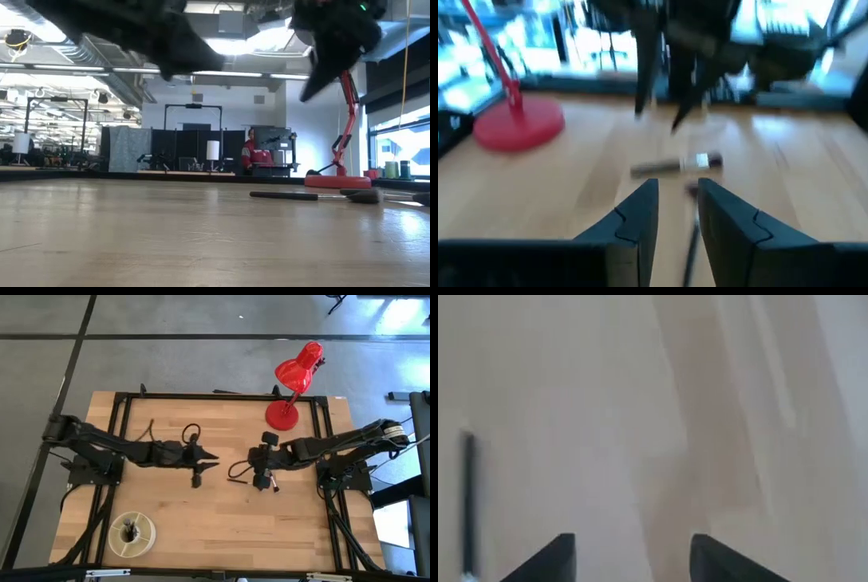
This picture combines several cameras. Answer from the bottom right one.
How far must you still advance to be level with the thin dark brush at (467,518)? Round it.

5 inches.

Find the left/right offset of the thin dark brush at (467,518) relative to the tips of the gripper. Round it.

3 inches to the left.

